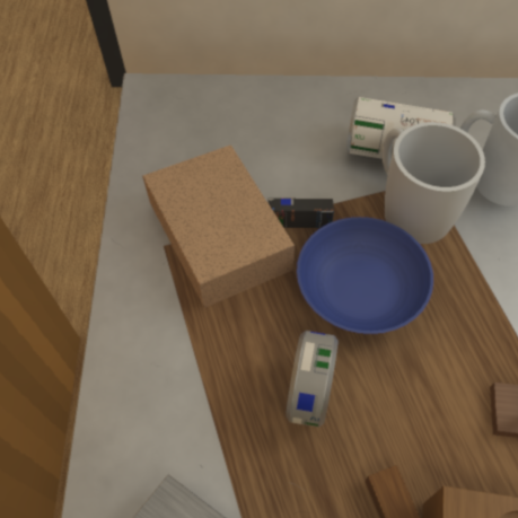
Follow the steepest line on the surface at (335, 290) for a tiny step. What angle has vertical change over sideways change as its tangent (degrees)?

0

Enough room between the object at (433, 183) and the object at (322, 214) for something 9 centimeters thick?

Nope.

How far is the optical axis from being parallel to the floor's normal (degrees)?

33

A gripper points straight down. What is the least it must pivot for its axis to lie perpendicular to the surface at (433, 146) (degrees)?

89

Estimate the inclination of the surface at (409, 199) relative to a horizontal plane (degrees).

89

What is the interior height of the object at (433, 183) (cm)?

9

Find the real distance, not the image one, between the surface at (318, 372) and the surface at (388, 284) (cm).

18

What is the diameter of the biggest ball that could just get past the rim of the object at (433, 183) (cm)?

9

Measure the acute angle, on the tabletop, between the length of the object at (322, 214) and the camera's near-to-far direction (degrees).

88

